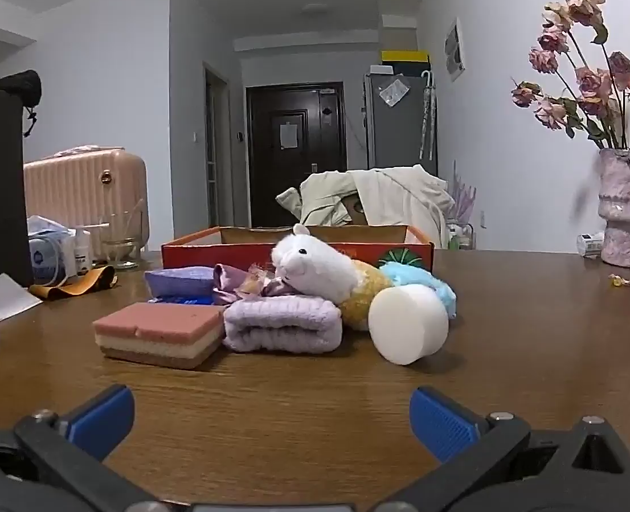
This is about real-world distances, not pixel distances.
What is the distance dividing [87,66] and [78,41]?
0.917ft

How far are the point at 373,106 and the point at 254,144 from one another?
221.8 centimetres

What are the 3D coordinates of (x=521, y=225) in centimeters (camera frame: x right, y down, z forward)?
(82.6, -13.2, 154.9)

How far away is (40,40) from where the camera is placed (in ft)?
9.202

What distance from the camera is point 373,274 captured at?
1.257 ft

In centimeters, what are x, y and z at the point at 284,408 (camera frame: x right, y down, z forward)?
(-1.9, 9.7, 25.8)

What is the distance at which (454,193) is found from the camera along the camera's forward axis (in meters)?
2.731

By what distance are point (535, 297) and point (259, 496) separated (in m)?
0.470

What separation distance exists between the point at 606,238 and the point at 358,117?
4429mm

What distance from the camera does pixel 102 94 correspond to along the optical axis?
2860mm

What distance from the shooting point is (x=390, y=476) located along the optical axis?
18.8 centimetres

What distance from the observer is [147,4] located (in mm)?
2721

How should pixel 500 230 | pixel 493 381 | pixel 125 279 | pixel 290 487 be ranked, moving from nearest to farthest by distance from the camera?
pixel 290 487
pixel 493 381
pixel 125 279
pixel 500 230

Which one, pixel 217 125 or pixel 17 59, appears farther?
pixel 217 125

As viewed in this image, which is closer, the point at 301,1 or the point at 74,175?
the point at 74,175

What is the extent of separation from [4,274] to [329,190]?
1.100 metres

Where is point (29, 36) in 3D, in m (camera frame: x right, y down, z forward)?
(-2.435, -2.028, 2.736)

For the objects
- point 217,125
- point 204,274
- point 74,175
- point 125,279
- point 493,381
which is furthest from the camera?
point 217,125

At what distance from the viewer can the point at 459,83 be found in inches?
92.37

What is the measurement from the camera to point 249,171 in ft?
16.778

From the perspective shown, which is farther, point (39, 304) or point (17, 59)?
point (17, 59)

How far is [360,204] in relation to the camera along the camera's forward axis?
1.461 m

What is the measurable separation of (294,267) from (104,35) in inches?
135.55
